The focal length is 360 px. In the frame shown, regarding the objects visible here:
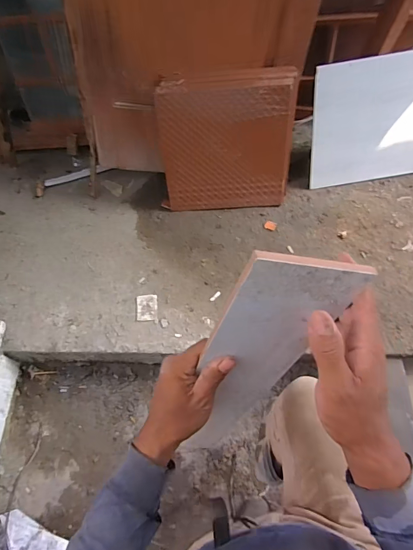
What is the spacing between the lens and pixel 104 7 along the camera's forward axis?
4.159ft

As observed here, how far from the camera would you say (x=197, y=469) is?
144.9cm

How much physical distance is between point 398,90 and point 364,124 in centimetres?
17.9

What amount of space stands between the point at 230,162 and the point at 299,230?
16.97 inches

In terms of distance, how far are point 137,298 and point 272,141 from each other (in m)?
0.867

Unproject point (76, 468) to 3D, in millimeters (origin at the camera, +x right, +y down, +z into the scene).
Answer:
(-522, 781, 1470)

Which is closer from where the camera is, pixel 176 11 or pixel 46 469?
pixel 176 11

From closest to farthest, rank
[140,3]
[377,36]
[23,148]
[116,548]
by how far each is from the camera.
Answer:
[116,548], [140,3], [377,36], [23,148]

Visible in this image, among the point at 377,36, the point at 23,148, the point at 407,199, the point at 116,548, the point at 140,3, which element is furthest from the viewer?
the point at 23,148

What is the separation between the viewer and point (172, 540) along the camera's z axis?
4.448 ft

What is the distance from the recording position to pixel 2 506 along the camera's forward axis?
141.6 centimetres

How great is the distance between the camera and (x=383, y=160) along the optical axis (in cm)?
173.7

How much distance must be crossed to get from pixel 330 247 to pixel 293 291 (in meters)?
1.354

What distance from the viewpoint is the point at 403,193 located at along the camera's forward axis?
172.6cm

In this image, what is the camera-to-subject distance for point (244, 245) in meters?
1.630

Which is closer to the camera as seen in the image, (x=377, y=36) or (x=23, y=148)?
(x=377, y=36)

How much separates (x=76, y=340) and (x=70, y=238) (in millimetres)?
504

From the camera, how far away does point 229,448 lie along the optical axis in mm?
1475

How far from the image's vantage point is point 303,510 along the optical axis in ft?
1.939

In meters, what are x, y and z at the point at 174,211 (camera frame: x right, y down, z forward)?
(-0.152, -0.298, 1.710)

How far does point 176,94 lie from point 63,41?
1.556 feet

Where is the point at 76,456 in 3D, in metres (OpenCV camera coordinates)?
(-0.532, 0.749, 1.499)
